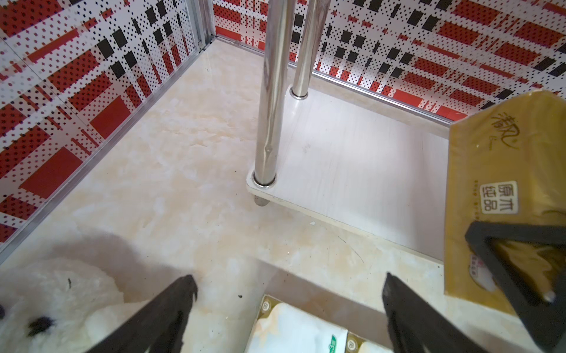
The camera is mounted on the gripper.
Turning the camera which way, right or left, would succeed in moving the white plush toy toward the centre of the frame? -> left
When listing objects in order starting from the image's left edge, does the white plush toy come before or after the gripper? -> before
